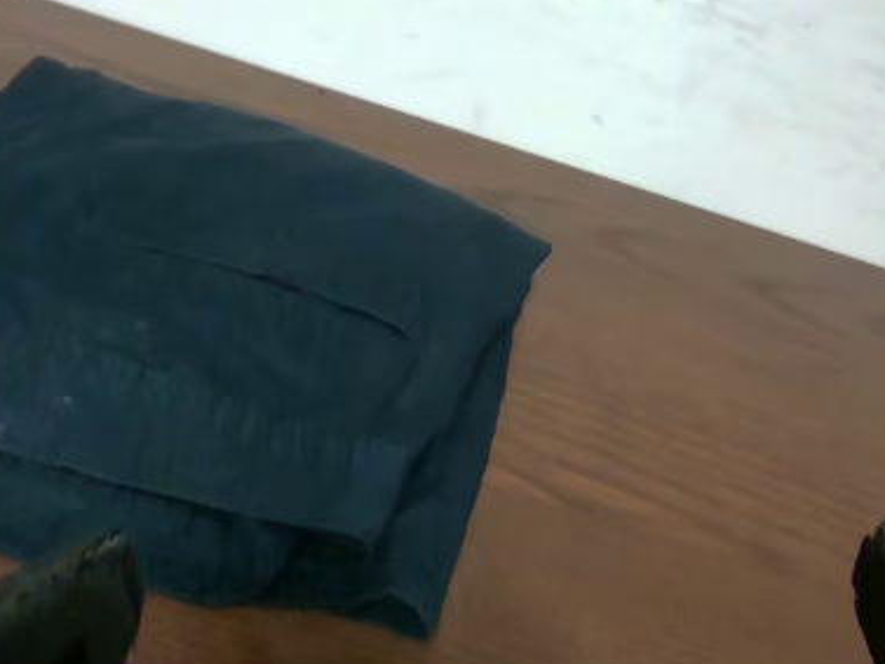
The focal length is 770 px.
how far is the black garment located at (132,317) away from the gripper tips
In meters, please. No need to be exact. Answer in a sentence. The distance separating the black garment located at (132,317) from the fingertips is 0.22 meters.
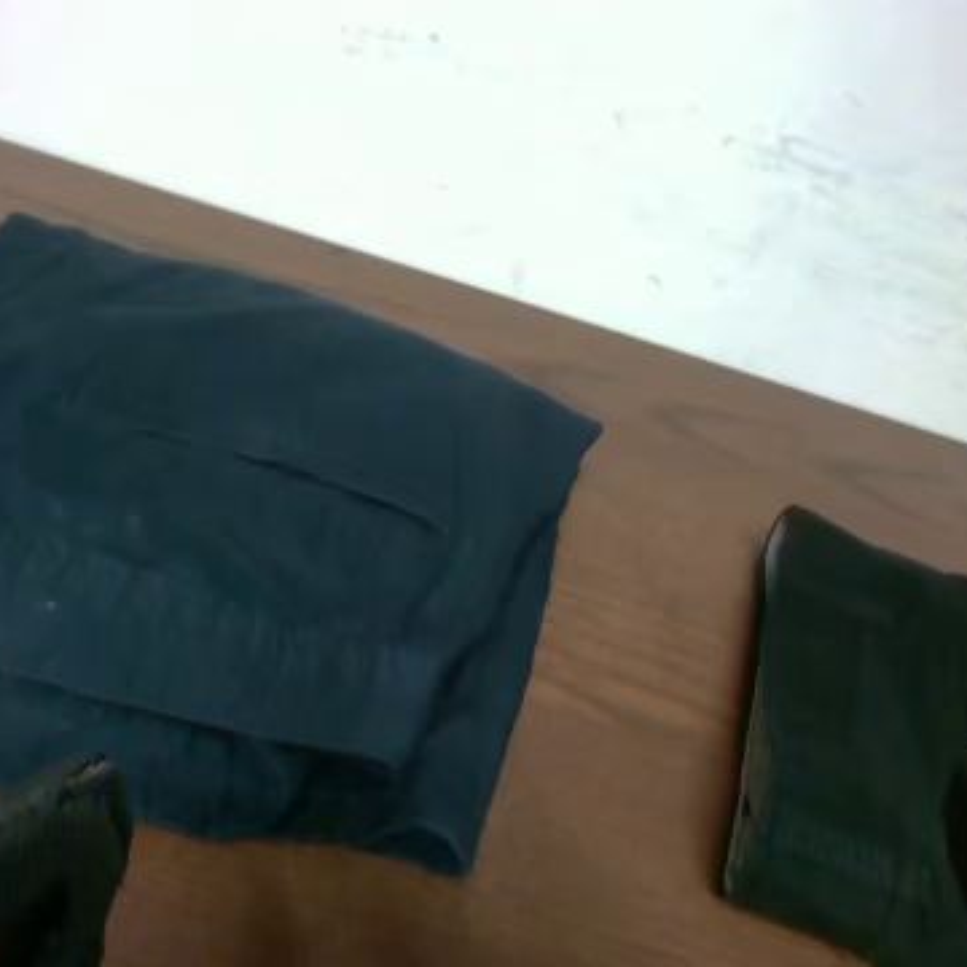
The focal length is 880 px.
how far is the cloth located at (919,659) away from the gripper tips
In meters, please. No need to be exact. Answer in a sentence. The distance separating the cloth located at (919,659) from the fingertips is 0.31 meters.
